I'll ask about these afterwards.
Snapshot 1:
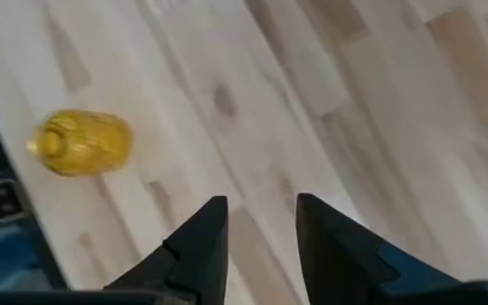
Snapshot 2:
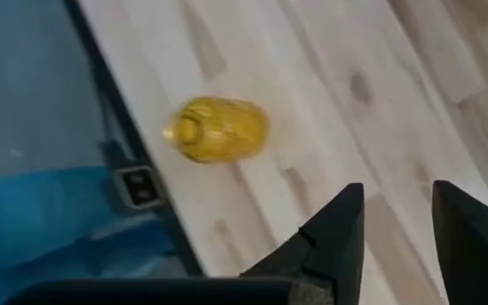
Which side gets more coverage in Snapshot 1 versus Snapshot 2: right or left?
right
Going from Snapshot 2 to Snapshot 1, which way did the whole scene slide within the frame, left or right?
left
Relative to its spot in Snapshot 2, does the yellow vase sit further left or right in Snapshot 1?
left
